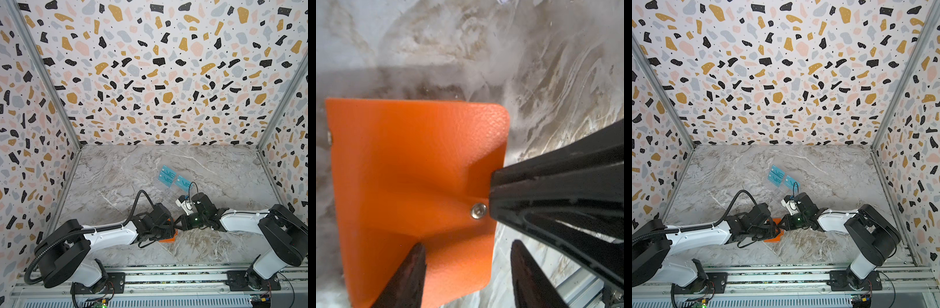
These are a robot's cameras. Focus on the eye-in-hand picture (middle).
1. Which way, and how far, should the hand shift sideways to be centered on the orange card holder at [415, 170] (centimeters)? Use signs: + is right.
-2.1
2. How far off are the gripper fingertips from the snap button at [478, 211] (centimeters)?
2.0
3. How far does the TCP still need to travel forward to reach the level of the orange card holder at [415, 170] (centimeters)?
0.8
